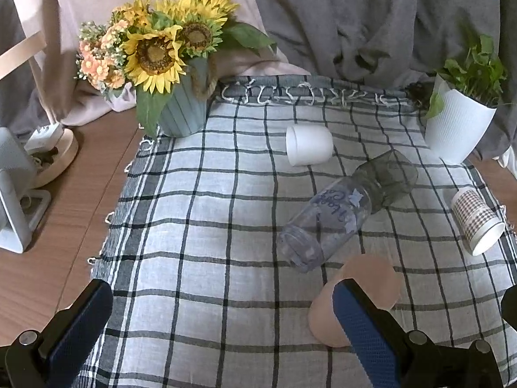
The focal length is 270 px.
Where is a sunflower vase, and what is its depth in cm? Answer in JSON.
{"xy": [178, 109], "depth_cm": 45.1}
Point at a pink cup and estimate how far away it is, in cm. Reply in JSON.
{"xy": [376, 277], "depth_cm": 19.2}
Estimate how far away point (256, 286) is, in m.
0.311
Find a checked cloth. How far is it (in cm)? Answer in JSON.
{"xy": [208, 258], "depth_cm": 34.2}
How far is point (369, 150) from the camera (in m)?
0.433
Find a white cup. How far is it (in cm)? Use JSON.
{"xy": [309, 144], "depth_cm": 38.1}
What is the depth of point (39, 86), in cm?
49.7
